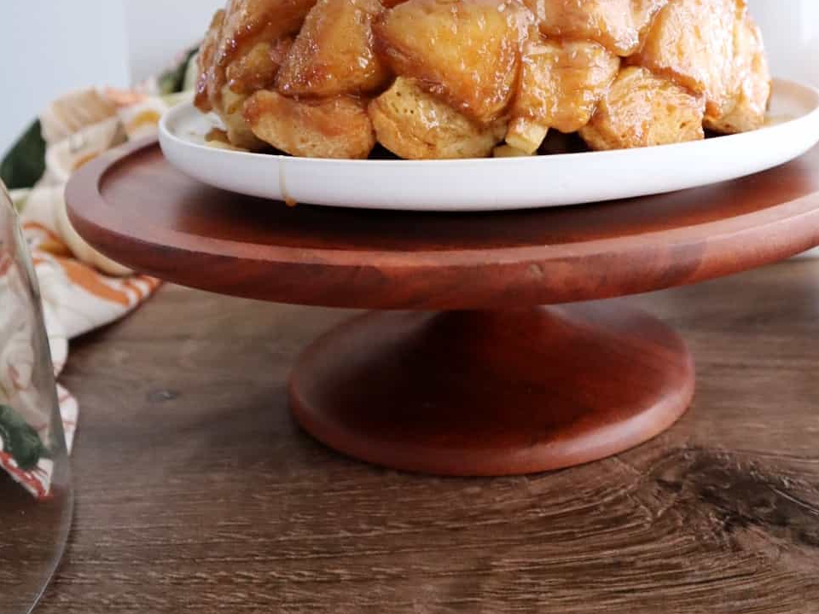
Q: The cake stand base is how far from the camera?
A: approximately 683 mm
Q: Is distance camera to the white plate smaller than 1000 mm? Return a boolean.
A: true
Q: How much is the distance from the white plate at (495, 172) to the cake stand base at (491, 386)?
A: approximately 139 mm
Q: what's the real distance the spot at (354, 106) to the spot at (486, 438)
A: approximately 141 mm
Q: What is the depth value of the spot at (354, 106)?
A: approximately 629 mm
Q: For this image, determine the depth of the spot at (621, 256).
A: approximately 563 mm
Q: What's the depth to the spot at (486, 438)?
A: approximately 647 mm
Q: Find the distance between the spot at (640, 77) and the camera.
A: approximately 633 mm
